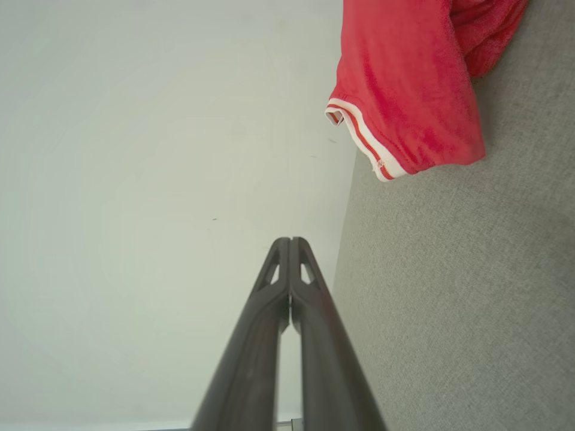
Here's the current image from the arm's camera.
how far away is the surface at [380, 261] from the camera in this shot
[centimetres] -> 28.4 cm.
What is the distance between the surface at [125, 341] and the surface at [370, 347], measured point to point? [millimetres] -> 728 mm.
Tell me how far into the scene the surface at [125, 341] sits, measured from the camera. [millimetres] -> 780 mm.
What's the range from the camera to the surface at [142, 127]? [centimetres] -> 53.4 cm.
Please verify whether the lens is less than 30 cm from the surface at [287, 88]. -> No.
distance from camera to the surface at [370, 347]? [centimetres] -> 30.4 cm.
